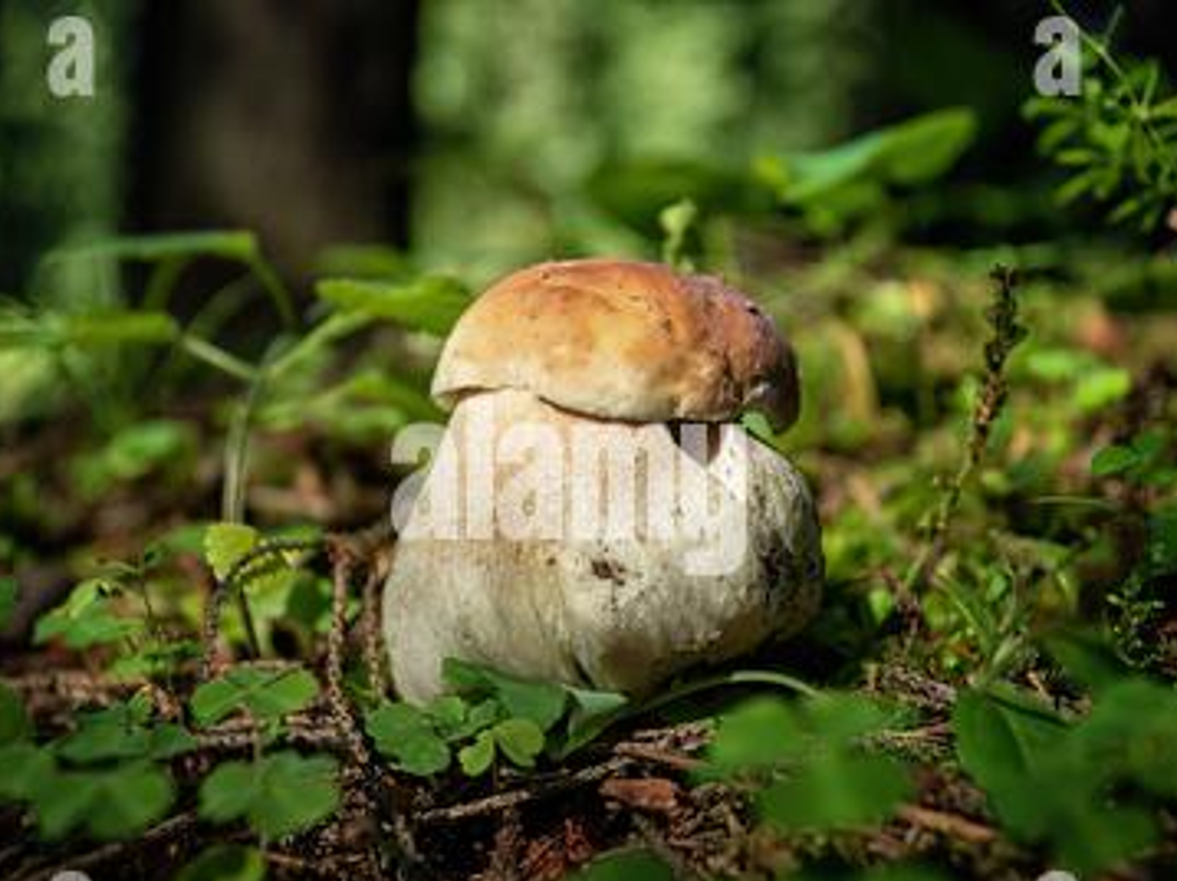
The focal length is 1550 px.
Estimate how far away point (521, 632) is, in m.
0.286
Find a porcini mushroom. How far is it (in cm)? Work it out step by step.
Position in the image: (603, 488)
Edges: (425, 698), (731, 290)
Apparent span = sqrt((731 - 425)^2 + (698 - 290)^2) = 510 px
Physical span: about 9.5 cm
Depth = focal length * physical span / apparent span = 1550 * 9.5 / 510 = 28.9 cm
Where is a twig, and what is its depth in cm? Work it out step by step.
Position in the image: (978, 415)
Edges: (922, 590), (1014, 267)
Apparent span = sqrt((1014 - 922)^2 + (590 - 267)^2) = 336 px
Physical span: about 6.8 cm
Depth = focal length * physical span / apparent span = 1550 * 6.8 / 336 = 31.4 cm
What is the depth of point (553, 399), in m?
0.286
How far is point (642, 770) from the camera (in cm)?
28.4
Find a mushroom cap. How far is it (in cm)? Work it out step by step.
Position in the image: (623, 346)
Edges: (452, 333), (793, 359)
Apparent span = sqrt((793 - 452)^2 + (359 - 333)^2) = 342 px
Physical span: about 6.4 cm
Depth = focal length * physical span / apparent span = 1550 * 6.4 / 342 = 29.0 cm
